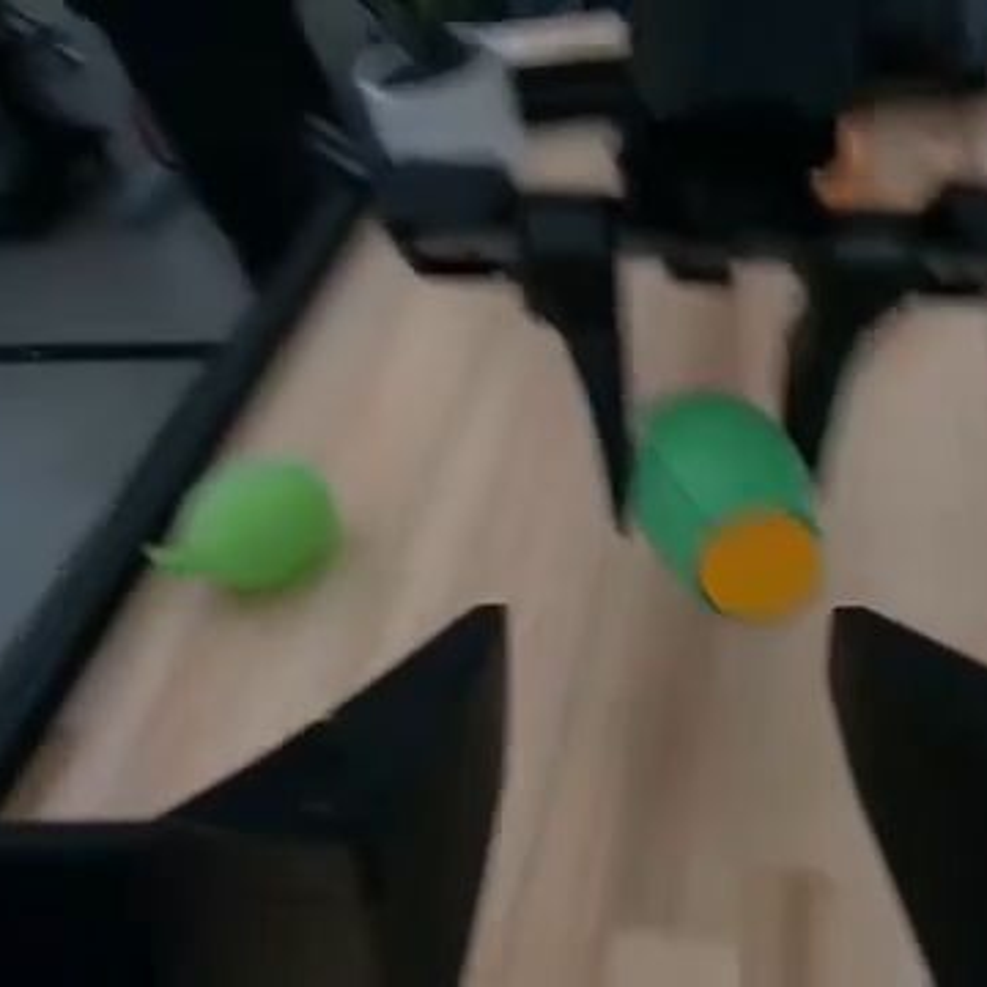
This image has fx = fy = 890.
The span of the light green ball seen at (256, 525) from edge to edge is 7.1 centimetres.
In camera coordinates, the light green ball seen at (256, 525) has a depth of 38.3 centimetres.
